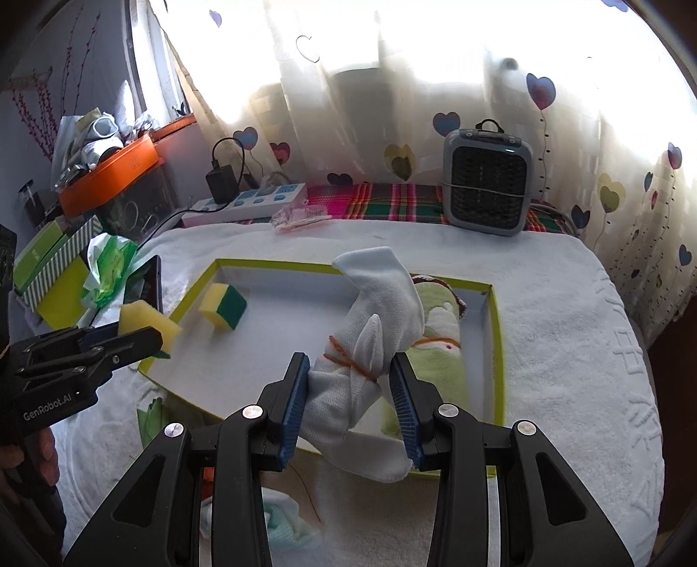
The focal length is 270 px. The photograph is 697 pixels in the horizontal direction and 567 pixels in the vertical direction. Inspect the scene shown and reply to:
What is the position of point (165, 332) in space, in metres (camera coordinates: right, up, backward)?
(-0.125, -0.028, -0.154)

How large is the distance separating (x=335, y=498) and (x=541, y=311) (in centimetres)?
23.2

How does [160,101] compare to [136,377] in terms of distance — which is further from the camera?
[160,101]

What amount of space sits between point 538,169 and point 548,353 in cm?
36.8

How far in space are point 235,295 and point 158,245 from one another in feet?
0.950

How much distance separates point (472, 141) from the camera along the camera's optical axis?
0.814 feet

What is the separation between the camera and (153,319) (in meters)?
0.145

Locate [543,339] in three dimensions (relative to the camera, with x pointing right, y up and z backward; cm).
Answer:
(17.2, -4.1, -18.6)

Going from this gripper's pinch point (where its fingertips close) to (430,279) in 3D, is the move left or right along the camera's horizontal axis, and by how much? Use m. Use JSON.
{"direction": "right", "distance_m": 0.059}

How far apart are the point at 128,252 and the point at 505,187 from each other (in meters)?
0.569

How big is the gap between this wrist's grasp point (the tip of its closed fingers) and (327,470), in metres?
0.083

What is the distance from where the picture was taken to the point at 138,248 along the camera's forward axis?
0.398 metres

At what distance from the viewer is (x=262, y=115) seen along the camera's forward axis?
15.49 inches

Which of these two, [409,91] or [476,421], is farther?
[409,91]

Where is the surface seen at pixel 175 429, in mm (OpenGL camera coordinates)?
(-52, -42, -62)

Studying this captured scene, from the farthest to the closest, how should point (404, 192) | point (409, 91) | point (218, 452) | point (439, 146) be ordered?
point (404, 192) > point (439, 146) > point (409, 91) > point (218, 452)

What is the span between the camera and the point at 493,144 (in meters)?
0.238

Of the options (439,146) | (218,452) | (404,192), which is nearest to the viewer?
(218,452)

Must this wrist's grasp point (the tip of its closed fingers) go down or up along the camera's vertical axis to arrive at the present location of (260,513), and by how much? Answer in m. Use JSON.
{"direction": "down", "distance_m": 0.017}

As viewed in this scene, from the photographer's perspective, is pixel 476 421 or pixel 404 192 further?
pixel 404 192

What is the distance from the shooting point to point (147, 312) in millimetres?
141

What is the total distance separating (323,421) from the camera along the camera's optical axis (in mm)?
93

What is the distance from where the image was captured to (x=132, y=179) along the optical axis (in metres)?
0.381

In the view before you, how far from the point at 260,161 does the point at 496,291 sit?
44.4cm

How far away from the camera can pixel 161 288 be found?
0.972 ft

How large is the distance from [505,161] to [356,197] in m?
0.257

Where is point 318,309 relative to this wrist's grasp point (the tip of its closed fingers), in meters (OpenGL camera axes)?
(-0.026, 0.021, -0.113)
